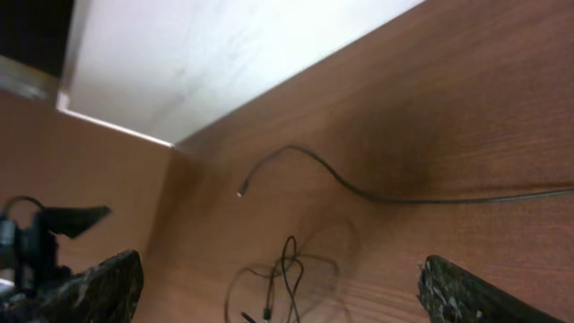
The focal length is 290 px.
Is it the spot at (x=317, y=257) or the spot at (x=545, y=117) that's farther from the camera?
the spot at (x=317, y=257)

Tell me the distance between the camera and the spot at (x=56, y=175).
around 35.3 inches

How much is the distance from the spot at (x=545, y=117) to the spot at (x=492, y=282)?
around 6.2 inches

